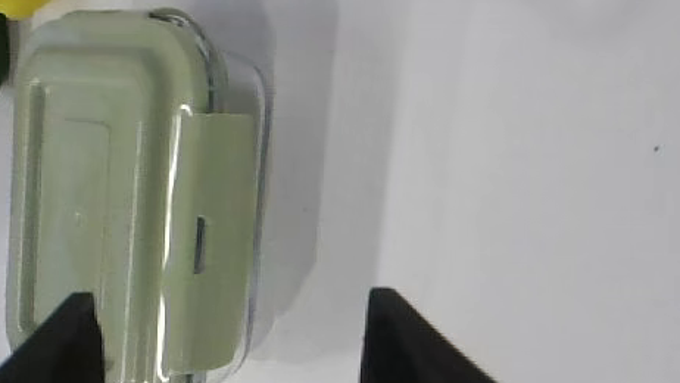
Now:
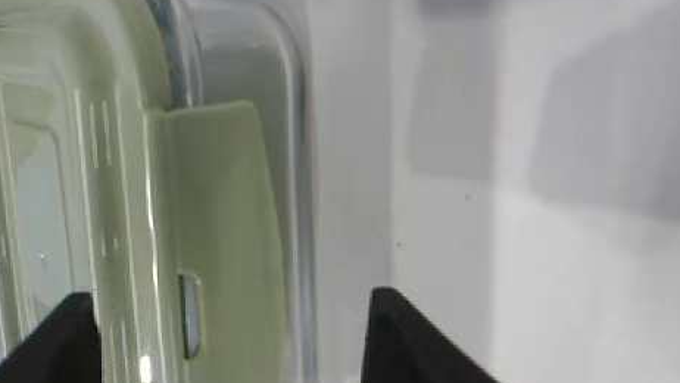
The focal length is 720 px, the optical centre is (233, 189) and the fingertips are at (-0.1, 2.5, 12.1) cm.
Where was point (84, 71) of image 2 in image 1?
[151, 85]
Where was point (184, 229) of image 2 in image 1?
[205, 189]
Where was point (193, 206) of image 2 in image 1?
[212, 176]
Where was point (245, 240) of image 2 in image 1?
[237, 203]
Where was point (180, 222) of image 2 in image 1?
[203, 184]
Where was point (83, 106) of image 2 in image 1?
[146, 107]
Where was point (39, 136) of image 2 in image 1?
[91, 128]
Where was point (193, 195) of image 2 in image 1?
[213, 168]
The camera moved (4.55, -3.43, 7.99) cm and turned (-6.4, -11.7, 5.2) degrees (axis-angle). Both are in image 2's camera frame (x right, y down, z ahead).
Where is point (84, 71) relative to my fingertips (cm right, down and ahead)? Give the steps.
Same point in image 1: (151, 85)
Lens distortion: small
Without the rotation = (151, 85) rotated by (6.4, 11.7, -5.2) degrees = (285, 3)
Parallax in x = 285 - 84 = 201 px
Pixels from centre = 285 - 233 = 52 px
Depth = (focal length × move right - pixels from centre × move ahead) / parallax = (720 × 4.55 - 52 × 7.99) / 201 = (3276 - 415.48) / 201 = 2860.52 / 201 = 14.2 cm
Right of the camera = (x - centre x) × depth / focal length = (84 - 233) × 14.2 / 720 = -2.9 cm
Down from the camera = (y - centre y) × depth / focal length = (71 - 189) × 14.2 / 720 = -2.3 cm
Offset = (right, down, depth) - fingertips = (-2.9, -2.3, 14.2) - (-0.1, 2.5, 12.1) = (-2.8, -4.8, 2.1) cm
Between the fingers? no
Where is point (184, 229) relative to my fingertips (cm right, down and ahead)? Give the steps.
Same point in image 1: (205, 189)
Lens distortion: small
Without the rotation = (205, 189) rotated by (6.4, 11.7, -5.2) degrees = (350, 103)
Parallax in x = 350 - 184 = 166 px
Pixels from centre = 350 - 233 = 117 px
Depth = (focal length × move right - pixels from centre × move ahead) / parallax = (720 × 4.55 - 117 × 7.99) / 166 = (3276 - 934.83) / 166 = 2341.17 / 166 = 14.1 cm
Right of the camera = (x - centre x) × depth / focal length = (184 - 233) × 14.1 / 720 = -1.0 cm
Down from the camera = (y - centre y) × depth / focal length = (229 - 189) × 14.1 / 720 = 0.8 cm
Offset = (right, down, depth) - fingertips = (-1.0, 0.8, 14.1) - (-0.1, 2.5, 12.1) = (-0.9, -1.7, 2.0) cm
Between the fingers? no
